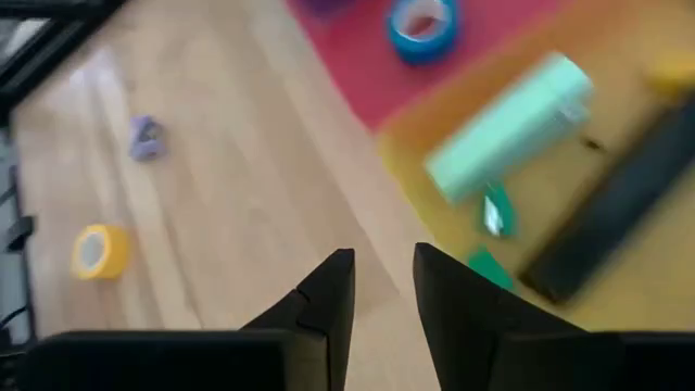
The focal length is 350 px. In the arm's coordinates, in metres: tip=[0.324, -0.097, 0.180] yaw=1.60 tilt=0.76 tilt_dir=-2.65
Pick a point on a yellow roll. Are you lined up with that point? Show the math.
Yellow roll: at (100, 253)
Going straight down, the gripper lands at: (452, 285)
Gap right in the image ≈ -0.379 m
Gap up in the image ≈ 0.040 m
Image right, in the arm's axes = (cos(yaw), sin(yaw)) = (cos(1.60), sin(1.60)) = (-0.029, 1.000)
Image up, in the arm's axes = (-sin(yaw), cos(yaw)) = (-1.000, -0.029)
Move = gap right × image right + gap up × image up = -0.379 × (-0.029, 1.000) + 0.040 × (-1.000, -0.029) = (-0.029, -0.380) m
Goal = tip + move = (0.324, -0.097) + (-0.029, -0.380) = (0.295, -0.477) m
Length of the move = √((-0.029)² + (-0.380)²) = 0.381 m
Lined up (within 0.02 m)? 0.381 ≥ 0.02, so no
